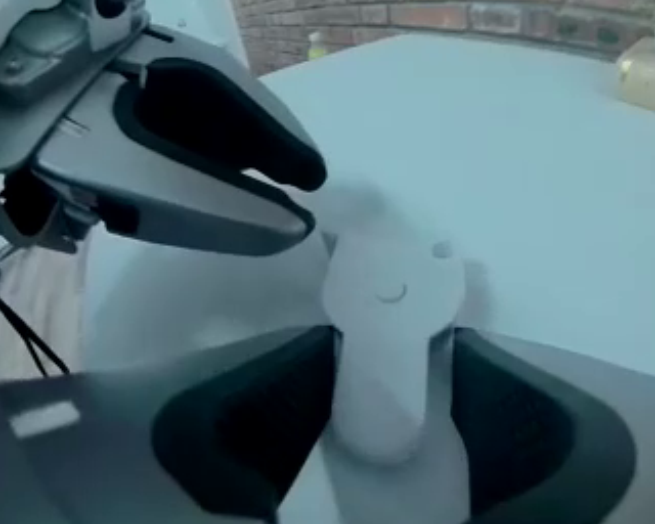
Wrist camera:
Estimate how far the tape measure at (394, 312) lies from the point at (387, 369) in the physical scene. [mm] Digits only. 20
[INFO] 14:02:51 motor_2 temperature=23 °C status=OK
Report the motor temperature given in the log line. The motor temperature is 23 °C.
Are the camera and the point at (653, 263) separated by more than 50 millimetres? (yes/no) Yes
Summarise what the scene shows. A gripper with dark pads reaches in from the bottom of the view around a pale object with a rounded head and a narrower handle-like part. Another gripper comes in from the upper left, over a white table with a brick wall behind it.
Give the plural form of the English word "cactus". The plural of "cactus" is "cacti" or "cactuses".
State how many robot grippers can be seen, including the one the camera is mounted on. There are two grippers in view.
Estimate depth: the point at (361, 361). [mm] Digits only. 108
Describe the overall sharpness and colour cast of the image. Slightly blurry, with a cool bluish-green tint.
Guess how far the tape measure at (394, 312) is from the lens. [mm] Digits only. 109
